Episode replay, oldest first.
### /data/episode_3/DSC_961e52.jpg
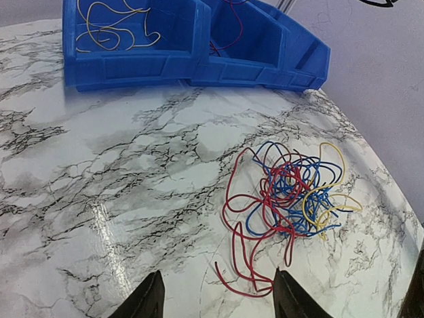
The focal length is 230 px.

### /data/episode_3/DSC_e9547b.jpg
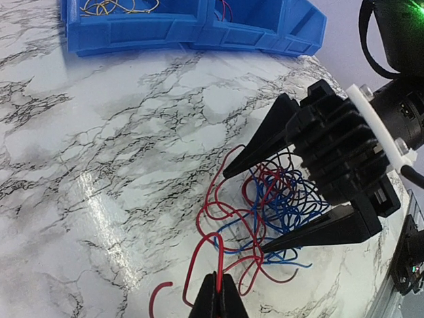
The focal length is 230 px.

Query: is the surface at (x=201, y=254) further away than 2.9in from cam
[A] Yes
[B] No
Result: [A] Yes
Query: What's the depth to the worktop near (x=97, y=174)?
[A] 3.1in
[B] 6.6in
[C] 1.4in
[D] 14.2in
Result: [B] 6.6in
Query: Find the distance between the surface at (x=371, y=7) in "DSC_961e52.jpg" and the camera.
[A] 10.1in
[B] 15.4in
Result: [B] 15.4in
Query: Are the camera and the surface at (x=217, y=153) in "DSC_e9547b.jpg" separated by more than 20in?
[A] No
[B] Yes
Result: [A] No
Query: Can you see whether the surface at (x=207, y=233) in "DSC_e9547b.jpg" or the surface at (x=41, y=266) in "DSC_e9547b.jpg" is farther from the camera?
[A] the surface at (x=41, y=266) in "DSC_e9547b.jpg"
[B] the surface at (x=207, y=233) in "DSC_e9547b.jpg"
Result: [B] the surface at (x=207, y=233) in "DSC_e9547b.jpg"
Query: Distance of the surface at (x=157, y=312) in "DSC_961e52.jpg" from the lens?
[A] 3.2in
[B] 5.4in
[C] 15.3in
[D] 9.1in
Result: [A] 3.2in
